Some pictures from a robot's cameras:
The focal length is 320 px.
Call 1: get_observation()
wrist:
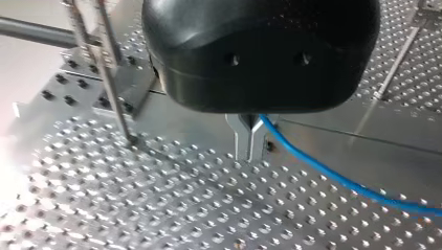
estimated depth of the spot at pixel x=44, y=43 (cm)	52
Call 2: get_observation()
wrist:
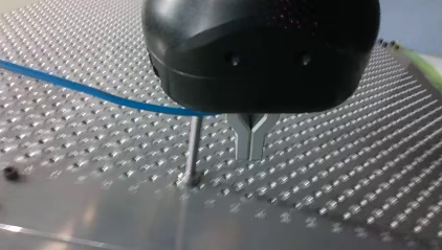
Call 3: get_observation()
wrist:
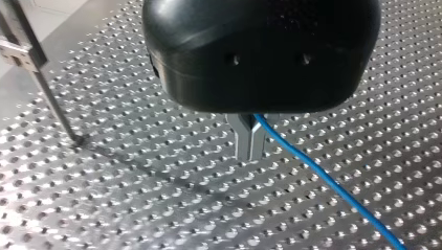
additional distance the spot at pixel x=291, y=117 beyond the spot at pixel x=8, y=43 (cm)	13
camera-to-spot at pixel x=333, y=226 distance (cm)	28
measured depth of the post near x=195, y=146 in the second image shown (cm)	25
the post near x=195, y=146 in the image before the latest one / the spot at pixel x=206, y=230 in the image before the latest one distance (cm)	6
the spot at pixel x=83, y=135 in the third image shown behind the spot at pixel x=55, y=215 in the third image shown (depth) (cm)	6
